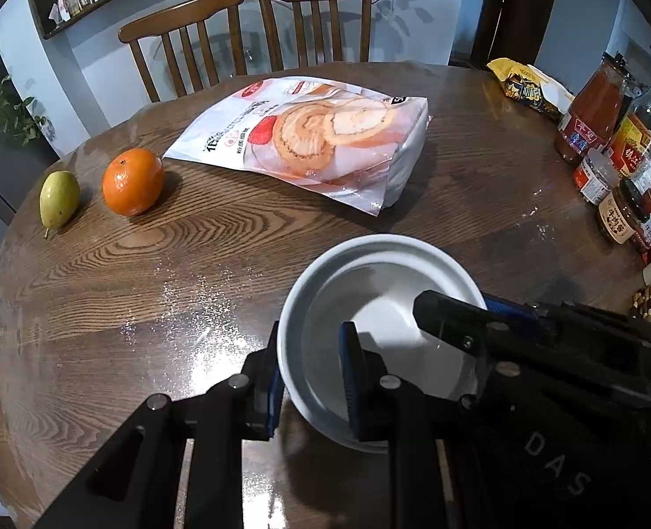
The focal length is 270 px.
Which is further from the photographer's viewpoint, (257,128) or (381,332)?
(257,128)

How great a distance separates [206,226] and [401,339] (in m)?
0.161

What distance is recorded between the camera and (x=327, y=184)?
172mm

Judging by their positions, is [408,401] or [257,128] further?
[257,128]

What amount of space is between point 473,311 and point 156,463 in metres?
0.109

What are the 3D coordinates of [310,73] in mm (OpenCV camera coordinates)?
(-19, -266, 310)

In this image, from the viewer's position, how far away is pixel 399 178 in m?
0.170

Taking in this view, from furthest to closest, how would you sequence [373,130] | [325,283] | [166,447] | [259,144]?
[259,144] → [373,130] → [325,283] → [166,447]

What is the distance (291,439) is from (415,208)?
0.182m

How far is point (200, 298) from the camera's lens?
0.168 metres

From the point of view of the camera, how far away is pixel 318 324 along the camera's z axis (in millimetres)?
112

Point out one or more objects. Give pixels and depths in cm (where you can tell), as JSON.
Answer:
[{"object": "yellow snack pack", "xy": [525, 88]}, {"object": "green pear", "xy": [59, 198]}, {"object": "round wooden table", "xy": [149, 291], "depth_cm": 17.0}, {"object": "white bowl", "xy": [379, 318], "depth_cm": 12.9}]

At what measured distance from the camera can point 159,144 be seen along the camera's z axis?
0.249 m

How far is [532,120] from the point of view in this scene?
290mm

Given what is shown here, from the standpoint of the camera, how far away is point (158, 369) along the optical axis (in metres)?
0.145

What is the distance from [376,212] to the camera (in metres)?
0.165

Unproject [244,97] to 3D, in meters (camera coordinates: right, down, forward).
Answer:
(-0.089, -0.185, 0.251)

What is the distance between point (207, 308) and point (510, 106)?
0.482 meters
